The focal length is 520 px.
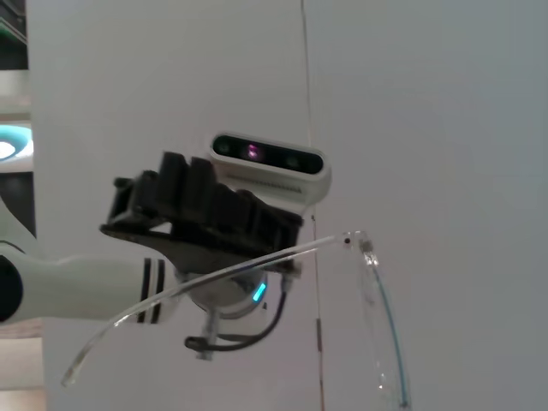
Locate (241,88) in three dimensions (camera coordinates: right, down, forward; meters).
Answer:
(-0.054, -0.169, 0.741)

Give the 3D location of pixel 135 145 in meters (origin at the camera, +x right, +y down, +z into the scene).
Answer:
(-0.203, -0.087, 0.732)

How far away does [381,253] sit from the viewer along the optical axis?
0.743 m

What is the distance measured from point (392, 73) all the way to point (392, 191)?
0.171 meters

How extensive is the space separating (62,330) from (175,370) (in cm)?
16.4

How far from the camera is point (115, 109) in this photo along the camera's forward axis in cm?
73.2

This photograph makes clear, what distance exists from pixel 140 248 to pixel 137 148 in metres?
0.141

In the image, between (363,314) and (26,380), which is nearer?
(363,314)

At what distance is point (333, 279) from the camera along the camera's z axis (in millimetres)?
737

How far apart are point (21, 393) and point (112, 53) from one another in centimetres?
359.6

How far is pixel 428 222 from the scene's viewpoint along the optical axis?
748mm

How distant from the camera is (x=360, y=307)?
737mm

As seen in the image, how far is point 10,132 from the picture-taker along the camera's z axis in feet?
8.365

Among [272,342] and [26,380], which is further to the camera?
[26,380]

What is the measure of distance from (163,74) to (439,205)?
17.15 inches

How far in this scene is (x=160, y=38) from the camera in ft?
2.421

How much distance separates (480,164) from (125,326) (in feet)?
1.818

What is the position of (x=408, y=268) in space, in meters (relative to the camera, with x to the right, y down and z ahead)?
(0.183, 0.088, 0.744)

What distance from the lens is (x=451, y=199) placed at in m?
0.750

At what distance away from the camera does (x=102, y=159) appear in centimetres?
72.9
